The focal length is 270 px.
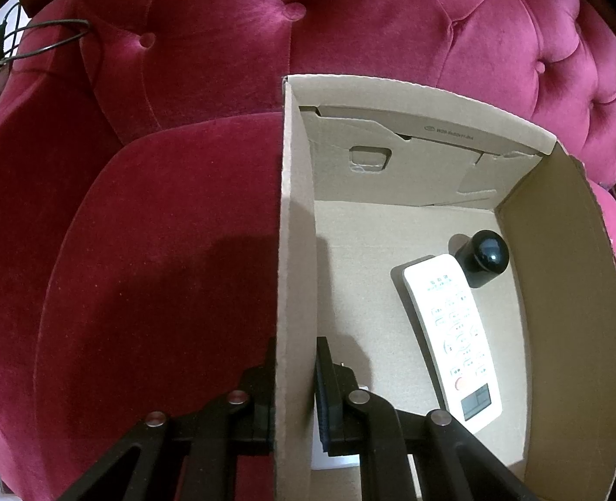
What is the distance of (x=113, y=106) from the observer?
263 mm

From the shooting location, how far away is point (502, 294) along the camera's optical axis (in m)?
0.187

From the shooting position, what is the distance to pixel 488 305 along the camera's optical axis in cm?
18.3

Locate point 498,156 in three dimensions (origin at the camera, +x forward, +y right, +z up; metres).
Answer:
(0.160, 0.148, 0.077)

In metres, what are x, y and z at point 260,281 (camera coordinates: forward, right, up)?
(0.192, -0.035, -0.023)

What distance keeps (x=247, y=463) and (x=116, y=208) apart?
0.888 feet

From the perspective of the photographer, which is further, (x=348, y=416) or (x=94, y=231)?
(x=94, y=231)

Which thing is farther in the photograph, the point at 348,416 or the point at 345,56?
the point at 345,56

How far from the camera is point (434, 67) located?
0.789 ft

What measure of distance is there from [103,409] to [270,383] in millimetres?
179

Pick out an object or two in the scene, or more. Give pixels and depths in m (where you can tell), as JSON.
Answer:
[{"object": "open cardboard box", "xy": [296, 237]}, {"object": "black round-topped container", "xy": [484, 255], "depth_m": 0.166}, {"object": "dark cable", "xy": [40, 42]}, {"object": "white remote", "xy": [452, 337], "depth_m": 0.152}]

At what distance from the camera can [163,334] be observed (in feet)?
0.560

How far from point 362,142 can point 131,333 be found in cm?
22.2

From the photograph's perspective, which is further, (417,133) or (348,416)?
(417,133)

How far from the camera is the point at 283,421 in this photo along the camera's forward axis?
0.197ft

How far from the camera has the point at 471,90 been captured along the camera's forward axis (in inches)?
10.03

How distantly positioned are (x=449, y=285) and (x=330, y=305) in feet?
0.281

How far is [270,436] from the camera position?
0.060 meters
